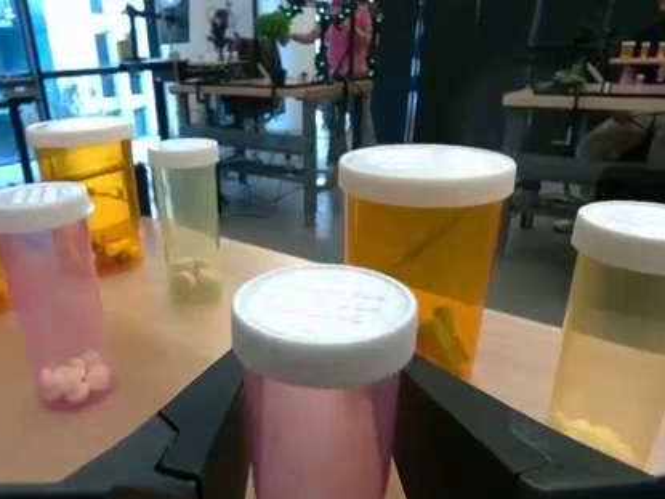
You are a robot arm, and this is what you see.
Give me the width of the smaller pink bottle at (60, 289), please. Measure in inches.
0.9 in
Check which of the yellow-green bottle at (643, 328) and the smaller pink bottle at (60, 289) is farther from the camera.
the smaller pink bottle
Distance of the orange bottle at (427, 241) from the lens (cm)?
12.8 cm
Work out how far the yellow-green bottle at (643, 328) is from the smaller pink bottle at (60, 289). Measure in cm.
13.7 cm
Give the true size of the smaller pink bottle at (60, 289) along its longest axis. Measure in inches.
2.5 in
